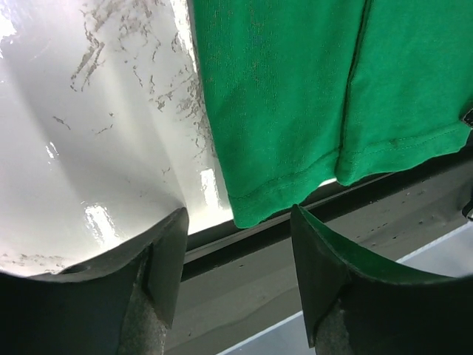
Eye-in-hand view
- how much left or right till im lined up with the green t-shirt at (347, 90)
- 55 mm right
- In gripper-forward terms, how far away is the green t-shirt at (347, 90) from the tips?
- 43 mm
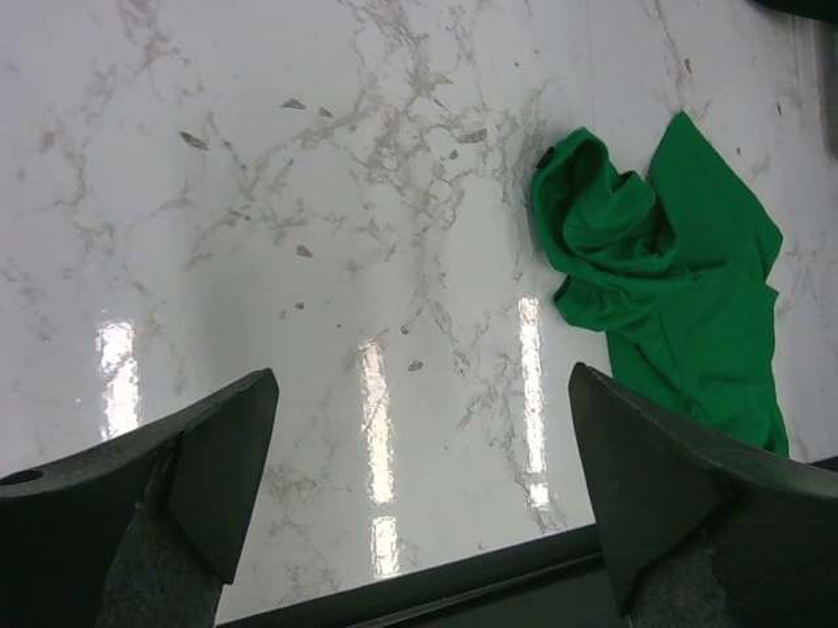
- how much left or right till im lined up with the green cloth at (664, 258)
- 171 mm right
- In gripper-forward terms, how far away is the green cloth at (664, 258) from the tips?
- 182 mm
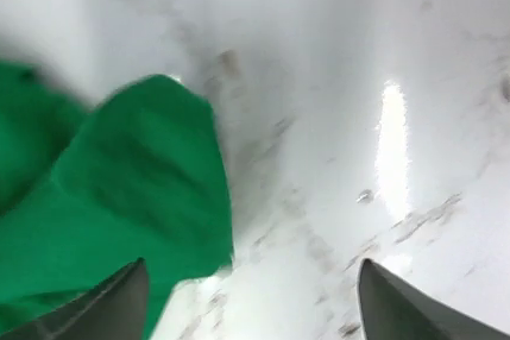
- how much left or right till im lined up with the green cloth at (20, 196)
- 123 mm left
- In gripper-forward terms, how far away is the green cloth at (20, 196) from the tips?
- 83 mm
